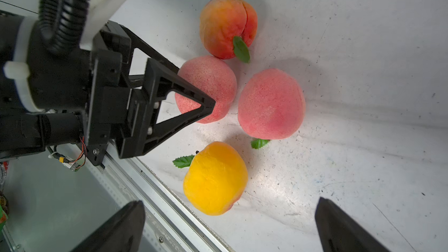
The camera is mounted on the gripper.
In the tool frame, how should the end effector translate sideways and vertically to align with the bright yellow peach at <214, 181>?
You'd move 0.6 inches to the left and 2.5 inches down.
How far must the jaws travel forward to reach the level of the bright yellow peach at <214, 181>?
Still 3.0 inches.
